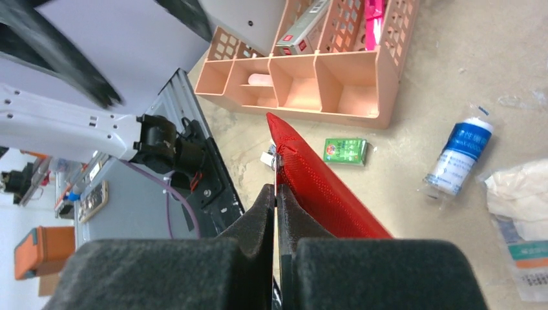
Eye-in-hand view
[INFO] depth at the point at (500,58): 12 in
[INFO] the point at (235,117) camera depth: 22 in
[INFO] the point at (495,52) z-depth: 13 in
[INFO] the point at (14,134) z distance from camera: 14 in
